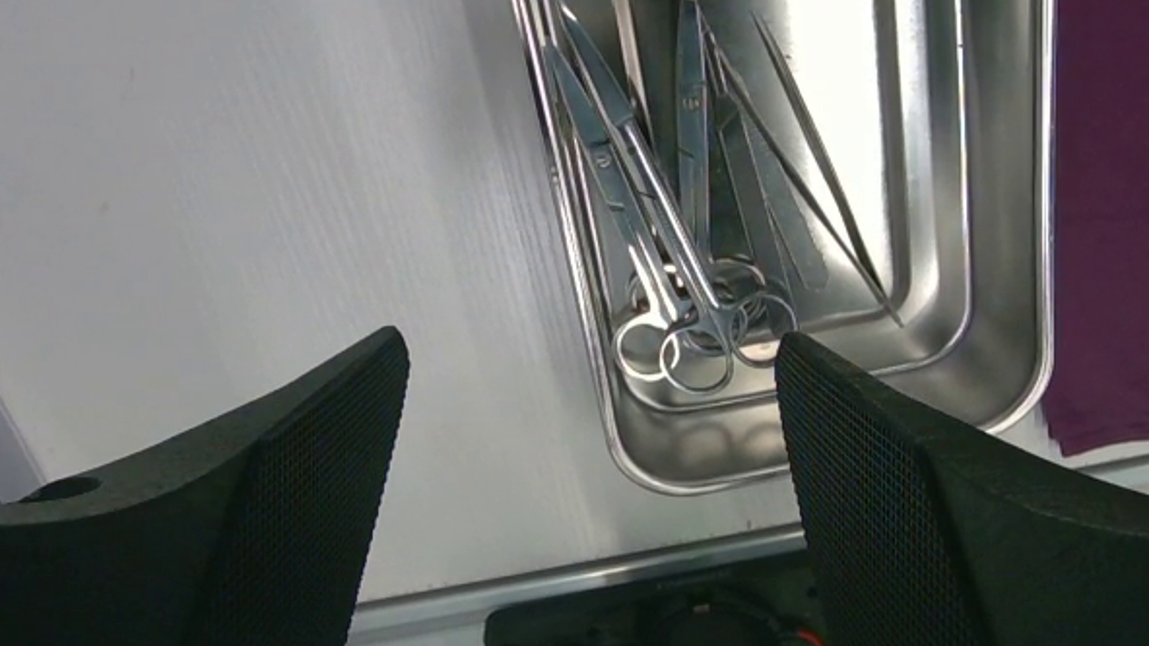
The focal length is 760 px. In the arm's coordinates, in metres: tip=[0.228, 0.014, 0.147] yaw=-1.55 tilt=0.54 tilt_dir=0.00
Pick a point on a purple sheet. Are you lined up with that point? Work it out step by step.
Purple sheet: pixel (1128, 381)
Spot straight below the gripper: (588, 180)
Error right in the image ≈ 0.226 m
Error up in the image ≈ -0.089 m
Image right, in the arm's axes = (cos(yaw), sin(yaw)) = (cos(-1.55), sin(-1.55)) = (0.021, -1.000)
Image up, in the arm's axes = (-sin(yaw), cos(yaw)) = (1.000, 0.021)
Move = error right × image right + error up × image up = 0.226 × (0.021, -1.000) + (-0.089) × (1.000, 0.021) = (-0.084, -0.228) m
Goal = tip + move = (0.228, 0.014) + (-0.084, -0.228) = (0.144, -0.214) m
Length of the move = √((-0.084)² + (-0.228)²) = 0.243 m
Lined up (within 0.02 m)? 0.243 ≥ 0.02, so no
